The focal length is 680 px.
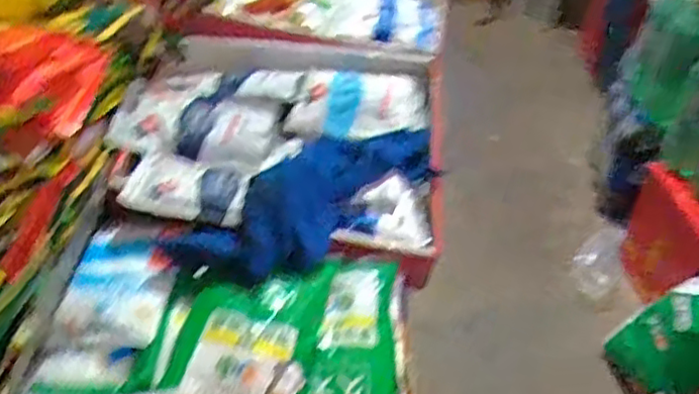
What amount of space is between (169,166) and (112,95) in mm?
108

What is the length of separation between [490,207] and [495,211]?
2.02 inches

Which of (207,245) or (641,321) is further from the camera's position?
(641,321)

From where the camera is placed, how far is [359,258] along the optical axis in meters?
0.733

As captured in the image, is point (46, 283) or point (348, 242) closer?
point (46, 283)

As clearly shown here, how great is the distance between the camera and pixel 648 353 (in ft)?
4.363

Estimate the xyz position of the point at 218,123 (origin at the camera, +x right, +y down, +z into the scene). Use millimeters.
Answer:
(-158, -88, 821)

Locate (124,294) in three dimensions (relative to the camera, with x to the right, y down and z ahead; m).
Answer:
(-0.219, 0.095, 0.663)

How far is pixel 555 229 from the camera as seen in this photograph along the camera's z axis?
200.7 cm

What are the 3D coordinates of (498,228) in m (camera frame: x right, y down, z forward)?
(0.445, 0.095, 2.032)

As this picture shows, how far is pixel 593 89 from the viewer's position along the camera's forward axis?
198.9 cm

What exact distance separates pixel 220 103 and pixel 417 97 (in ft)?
0.805

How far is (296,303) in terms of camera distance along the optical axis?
67.4 centimetres

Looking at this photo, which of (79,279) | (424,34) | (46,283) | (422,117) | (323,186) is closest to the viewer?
(46,283)

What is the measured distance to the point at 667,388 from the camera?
1283mm

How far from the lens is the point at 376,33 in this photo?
94.1 cm

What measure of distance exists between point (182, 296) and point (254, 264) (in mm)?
78

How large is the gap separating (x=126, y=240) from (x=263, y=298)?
0.559 ft

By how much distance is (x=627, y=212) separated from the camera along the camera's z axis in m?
1.719

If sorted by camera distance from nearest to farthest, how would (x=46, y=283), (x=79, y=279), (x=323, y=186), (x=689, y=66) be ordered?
(x=46, y=283), (x=79, y=279), (x=323, y=186), (x=689, y=66)

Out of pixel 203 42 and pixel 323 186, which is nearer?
pixel 323 186

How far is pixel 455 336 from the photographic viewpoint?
5.934 feet

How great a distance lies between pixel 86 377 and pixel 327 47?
51.1 cm
